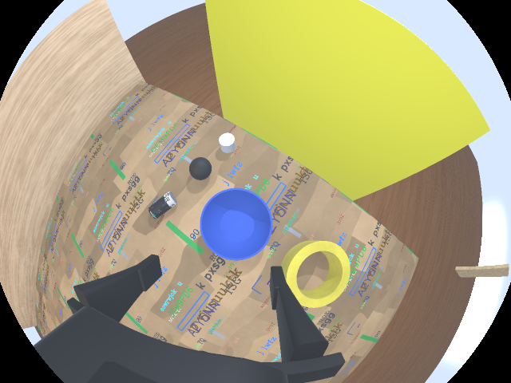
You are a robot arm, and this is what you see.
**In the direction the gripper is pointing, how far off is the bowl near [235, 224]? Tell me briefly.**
About 16.5 cm, forward only.

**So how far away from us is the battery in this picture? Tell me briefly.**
It's about 25.4 cm away.

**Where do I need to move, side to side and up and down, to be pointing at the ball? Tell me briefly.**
5.8 cm left and 8.6 cm up, then it's aligned.

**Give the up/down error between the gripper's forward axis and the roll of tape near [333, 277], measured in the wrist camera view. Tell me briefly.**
I'd say 9.3 cm down.

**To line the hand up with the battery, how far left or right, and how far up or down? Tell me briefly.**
That's 12.7 cm left and 2.6 cm up.

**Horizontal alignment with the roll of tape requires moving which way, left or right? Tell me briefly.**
Right, no doubt.

